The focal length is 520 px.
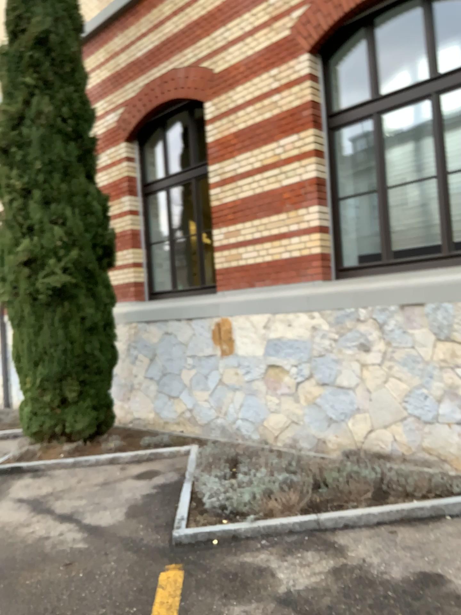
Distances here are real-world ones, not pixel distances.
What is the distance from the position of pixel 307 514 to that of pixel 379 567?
0.77 meters

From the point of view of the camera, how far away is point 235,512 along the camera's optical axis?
145 inches

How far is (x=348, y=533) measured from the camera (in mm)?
3414

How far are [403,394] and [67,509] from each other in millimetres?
3070

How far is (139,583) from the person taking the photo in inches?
119

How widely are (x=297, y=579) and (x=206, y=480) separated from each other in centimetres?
135

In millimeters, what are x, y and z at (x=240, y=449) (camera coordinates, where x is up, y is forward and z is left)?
(-1347, 4699, -97)

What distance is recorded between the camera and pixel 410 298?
4.53 metres

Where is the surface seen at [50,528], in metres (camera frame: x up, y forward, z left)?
(-1.76, 4.00, 1.39)

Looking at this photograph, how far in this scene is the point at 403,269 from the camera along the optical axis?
16.4ft

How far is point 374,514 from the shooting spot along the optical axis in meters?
3.56

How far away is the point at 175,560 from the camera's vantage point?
3.28 m

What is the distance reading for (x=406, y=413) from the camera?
456cm

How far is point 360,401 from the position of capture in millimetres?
4867

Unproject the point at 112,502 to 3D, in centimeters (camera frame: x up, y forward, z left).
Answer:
(-173, 445, 100)
